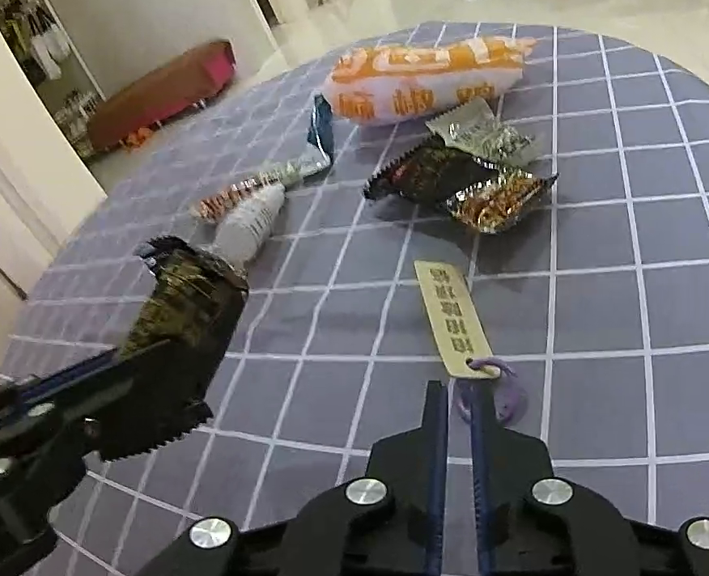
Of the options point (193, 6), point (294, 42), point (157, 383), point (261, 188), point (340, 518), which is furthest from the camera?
point (294, 42)

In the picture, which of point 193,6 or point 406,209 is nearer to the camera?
point 406,209

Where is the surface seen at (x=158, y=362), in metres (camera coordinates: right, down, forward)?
(-0.048, 0.018, 0.114)

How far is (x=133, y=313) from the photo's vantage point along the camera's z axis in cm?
28.6

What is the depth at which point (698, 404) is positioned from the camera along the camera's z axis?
113 millimetres

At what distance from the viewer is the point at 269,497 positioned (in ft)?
0.544

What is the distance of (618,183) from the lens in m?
0.177

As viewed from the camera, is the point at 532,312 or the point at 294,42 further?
the point at 294,42

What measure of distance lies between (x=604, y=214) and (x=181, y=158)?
1.196 ft

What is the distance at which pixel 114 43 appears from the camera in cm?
299.6

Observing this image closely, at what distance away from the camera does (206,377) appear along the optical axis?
128 mm

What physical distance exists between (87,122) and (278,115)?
11.608 feet

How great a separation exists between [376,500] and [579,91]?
0.237 metres

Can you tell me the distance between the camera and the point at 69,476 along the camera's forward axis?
81 millimetres

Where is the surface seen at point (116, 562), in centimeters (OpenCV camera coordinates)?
(-10.8, 11.5, 17.3)

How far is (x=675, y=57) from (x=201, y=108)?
2.684 meters

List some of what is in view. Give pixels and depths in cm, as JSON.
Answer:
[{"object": "tan paper tag", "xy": [452, 321], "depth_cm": 16.5}]

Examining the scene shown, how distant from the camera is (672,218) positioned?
154mm
